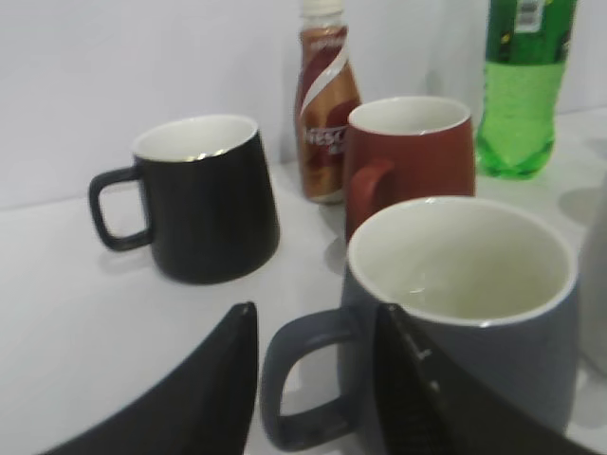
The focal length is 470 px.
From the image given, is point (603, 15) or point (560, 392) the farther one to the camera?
point (603, 15)

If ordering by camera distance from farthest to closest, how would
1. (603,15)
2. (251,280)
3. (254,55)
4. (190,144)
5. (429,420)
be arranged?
(603,15) > (254,55) > (190,144) > (251,280) > (429,420)

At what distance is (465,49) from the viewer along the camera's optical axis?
0.46 metres

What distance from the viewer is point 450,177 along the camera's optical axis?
0.28m

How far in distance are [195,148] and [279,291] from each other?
122mm

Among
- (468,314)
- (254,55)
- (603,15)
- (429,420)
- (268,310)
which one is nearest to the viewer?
(429,420)

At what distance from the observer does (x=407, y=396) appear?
0.09 m

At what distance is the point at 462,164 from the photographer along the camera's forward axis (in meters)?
0.28

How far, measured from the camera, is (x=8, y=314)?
0.965ft

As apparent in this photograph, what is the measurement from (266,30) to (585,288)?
323 millimetres

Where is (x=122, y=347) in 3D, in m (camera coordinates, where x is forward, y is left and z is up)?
(0.257, 0.099, -0.074)

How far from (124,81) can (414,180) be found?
273 millimetres

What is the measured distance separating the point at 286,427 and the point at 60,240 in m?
0.28

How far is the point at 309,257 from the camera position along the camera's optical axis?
0.32m

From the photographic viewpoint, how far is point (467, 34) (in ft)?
1.50

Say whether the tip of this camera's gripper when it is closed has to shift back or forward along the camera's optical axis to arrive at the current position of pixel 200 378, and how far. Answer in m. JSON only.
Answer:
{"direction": "back", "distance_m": 0.039}

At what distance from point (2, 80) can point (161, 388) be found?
0.40m

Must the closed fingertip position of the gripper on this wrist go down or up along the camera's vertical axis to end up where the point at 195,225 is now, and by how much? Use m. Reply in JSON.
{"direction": "up", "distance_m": 0.024}

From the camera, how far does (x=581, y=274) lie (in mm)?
220

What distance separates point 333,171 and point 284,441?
0.756ft

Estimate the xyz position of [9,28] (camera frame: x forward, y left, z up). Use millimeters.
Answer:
(370, 231, 144)

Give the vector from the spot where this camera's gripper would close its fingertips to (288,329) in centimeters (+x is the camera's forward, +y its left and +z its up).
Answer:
(4.4, 0.7, -1.0)

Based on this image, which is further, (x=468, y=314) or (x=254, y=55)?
(x=254, y=55)

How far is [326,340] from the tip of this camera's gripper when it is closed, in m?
0.04

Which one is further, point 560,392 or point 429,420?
point 560,392

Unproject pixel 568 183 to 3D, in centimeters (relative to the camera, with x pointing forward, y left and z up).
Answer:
(37.5, -21.1, 2.2)

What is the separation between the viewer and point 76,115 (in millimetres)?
411
